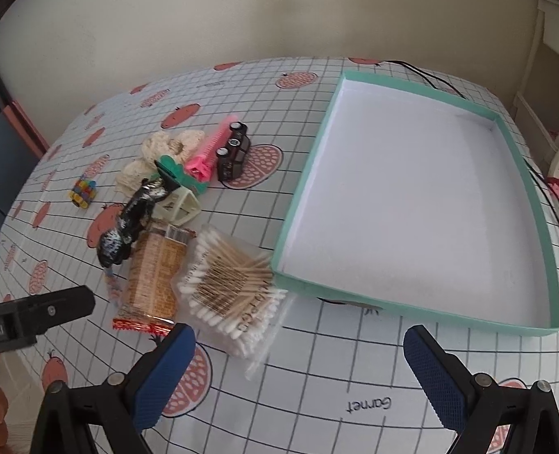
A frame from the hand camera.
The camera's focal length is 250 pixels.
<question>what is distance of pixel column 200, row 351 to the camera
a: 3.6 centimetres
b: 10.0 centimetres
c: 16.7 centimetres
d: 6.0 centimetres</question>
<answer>c</answer>
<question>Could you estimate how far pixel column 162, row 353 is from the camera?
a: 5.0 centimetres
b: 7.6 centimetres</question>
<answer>b</answer>
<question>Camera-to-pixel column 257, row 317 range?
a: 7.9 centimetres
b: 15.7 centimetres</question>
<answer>b</answer>
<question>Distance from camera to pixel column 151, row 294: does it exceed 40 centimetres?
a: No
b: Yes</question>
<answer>a</answer>
